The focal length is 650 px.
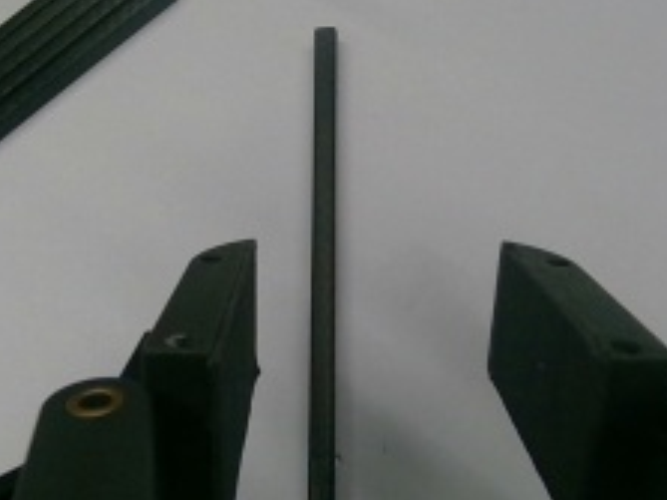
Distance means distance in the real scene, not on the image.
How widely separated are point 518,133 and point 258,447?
0.333ft

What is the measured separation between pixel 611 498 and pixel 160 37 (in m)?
0.168

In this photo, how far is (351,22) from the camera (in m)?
0.190

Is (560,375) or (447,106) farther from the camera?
(447,106)

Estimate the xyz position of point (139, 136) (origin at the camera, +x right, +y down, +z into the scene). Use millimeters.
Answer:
(-52, -30, 172)

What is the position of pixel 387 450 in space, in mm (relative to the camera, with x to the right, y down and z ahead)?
(11, 41, 133)

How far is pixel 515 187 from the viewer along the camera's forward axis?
6.37 inches

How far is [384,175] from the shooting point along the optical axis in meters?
0.164

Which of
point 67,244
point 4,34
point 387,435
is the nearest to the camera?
point 387,435

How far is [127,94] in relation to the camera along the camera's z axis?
17.9 cm

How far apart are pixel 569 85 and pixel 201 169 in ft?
0.331

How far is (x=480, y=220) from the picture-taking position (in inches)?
6.20

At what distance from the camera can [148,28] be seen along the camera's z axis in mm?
191

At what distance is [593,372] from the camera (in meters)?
0.072

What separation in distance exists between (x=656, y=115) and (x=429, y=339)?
0.289 ft

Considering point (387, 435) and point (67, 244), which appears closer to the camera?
point (387, 435)

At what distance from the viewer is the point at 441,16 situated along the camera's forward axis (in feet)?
0.625

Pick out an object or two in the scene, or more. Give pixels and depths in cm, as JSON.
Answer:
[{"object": "single thin black rod", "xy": [324, 184], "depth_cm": 16.2}]
